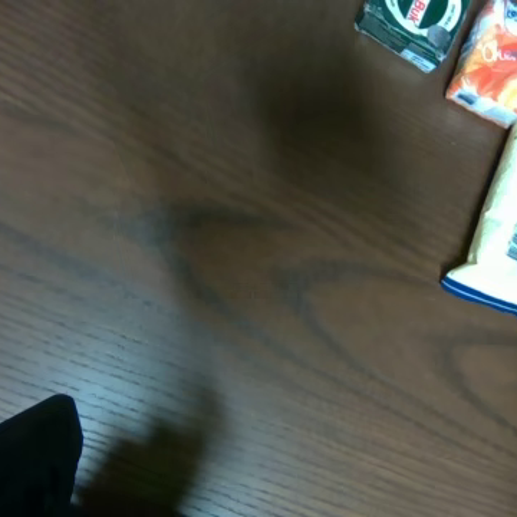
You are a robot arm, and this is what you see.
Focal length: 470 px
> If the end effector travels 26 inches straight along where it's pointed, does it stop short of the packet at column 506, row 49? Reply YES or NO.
NO.
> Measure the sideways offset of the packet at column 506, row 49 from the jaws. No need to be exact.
Right 5 inches.
